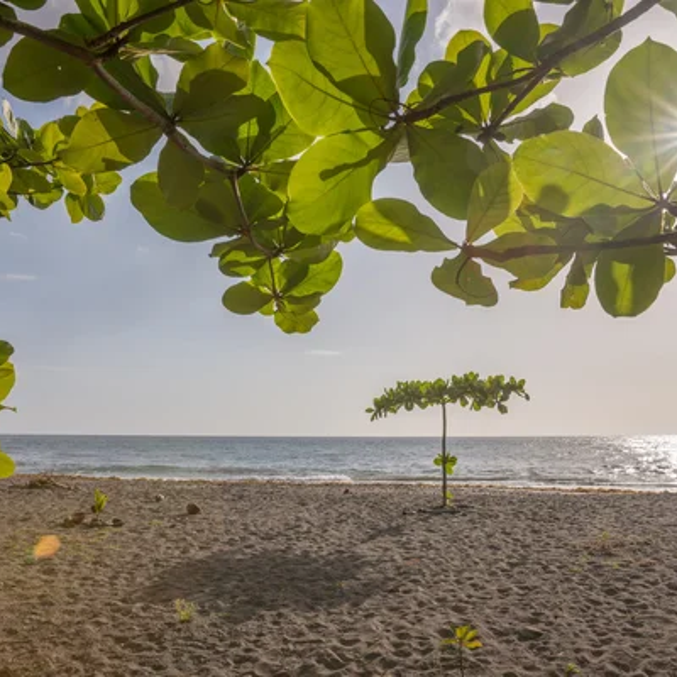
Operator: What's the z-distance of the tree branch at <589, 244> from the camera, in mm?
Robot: 871
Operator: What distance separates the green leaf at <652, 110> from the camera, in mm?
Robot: 860
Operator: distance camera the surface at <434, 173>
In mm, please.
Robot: 889
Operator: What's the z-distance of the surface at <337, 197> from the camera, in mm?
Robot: 890
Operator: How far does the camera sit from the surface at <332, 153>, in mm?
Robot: 882
